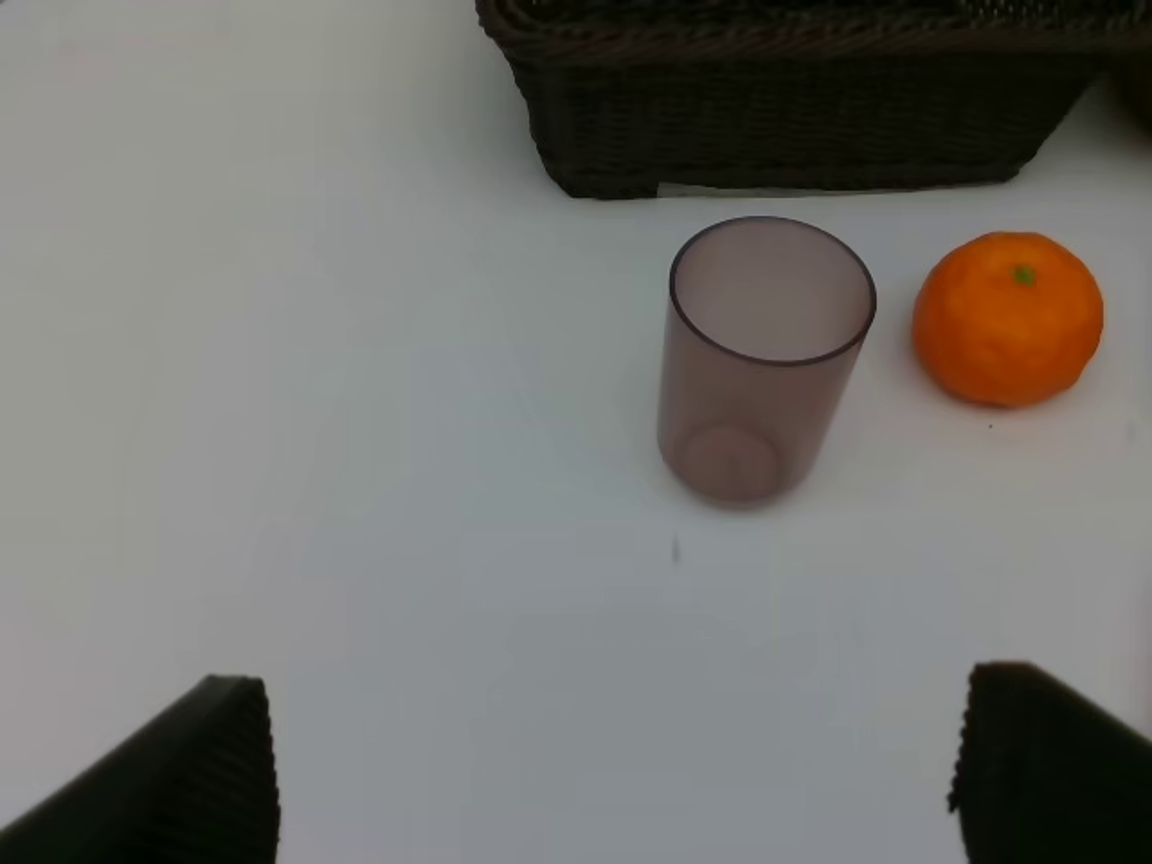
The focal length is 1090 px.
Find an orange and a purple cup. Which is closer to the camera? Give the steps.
Orange: at (1010, 317), depth: about 43.1 cm
Purple cup: at (758, 360), depth: about 35.3 cm
Depths: 35.3 < 43.1
Answer: purple cup
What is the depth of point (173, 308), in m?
0.490
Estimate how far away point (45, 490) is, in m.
0.437
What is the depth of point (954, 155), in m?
0.509
